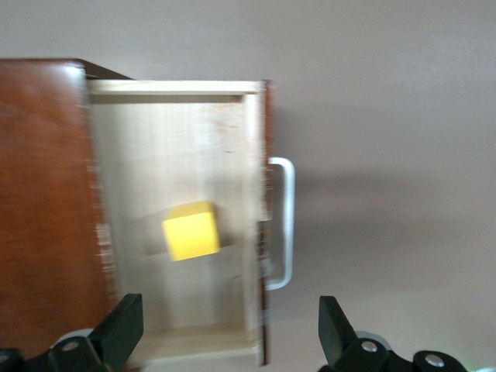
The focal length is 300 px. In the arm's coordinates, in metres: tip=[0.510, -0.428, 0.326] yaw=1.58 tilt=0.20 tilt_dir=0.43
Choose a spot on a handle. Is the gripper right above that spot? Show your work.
Handle: pixel (284, 163)
Where the gripper would land: (227, 193)
Gap right in the image ≈ 0.093 m
Gap up in the image ≈ 0.014 m
Image right, in the arm's axes = (cos(yaw), sin(yaw)) = (cos(1.58), sin(1.58)) = (-0.009, 1.000)
Image up, in the arm's axes = (-sin(yaw), cos(yaw)) = (-1.000, -0.009)
Move = gap right · image right + gap up · image up = 0.093 · (-0.009, 1.000) + 0.014 · (-1.000, -0.009) = (-0.015, 0.093) m
Target = tip + move = (0.510, -0.428) + (-0.015, 0.093) = (0.495, -0.335) m
Length of the move = √((-0.015)² + 0.093²) = 0.094 m
Lined up (within 0.02 m)? 0.094 ≥ 0.02, so no
